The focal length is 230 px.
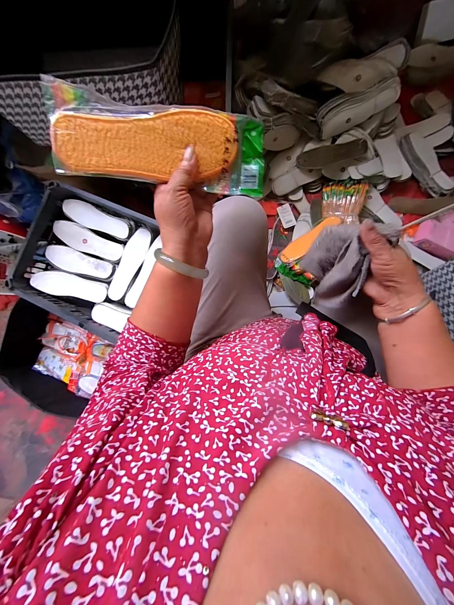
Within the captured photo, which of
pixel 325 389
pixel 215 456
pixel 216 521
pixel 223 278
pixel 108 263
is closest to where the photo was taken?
pixel 216 521

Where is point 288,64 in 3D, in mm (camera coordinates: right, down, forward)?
(214, -823, 790)

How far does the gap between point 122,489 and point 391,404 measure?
234 mm

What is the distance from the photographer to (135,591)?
108 mm

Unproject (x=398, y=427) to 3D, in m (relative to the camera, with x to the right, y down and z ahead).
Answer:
(0.146, 0.106, 0.185)

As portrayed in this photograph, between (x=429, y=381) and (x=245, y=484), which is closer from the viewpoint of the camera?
(x=245, y=484)

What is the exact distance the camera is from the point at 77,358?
2.804 ft

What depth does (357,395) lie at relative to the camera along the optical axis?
21.2 cm

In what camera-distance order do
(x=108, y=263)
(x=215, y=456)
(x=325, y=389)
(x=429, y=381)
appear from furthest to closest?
(x=108, y=263) > (x=429, y=381) > (x=325, y=389) > (x=215, y=456)

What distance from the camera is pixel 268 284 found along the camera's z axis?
0.80 metres

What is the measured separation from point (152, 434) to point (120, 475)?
0.03 meters

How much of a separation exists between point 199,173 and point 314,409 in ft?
0.95

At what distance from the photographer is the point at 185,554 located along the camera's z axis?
12.0 cm

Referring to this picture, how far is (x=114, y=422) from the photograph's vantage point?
19.4cm

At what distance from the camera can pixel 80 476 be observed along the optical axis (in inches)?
6.00

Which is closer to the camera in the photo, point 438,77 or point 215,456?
point 215,456

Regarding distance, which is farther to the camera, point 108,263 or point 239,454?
point 108,263

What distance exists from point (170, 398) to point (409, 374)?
0.30m

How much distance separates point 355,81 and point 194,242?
89.9 centimetres

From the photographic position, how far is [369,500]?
146 mm

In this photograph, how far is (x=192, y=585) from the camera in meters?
0.11

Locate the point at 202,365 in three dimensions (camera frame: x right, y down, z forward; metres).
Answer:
(-0.026, 0.071, 0.251)

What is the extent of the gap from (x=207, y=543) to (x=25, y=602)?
0.09 m
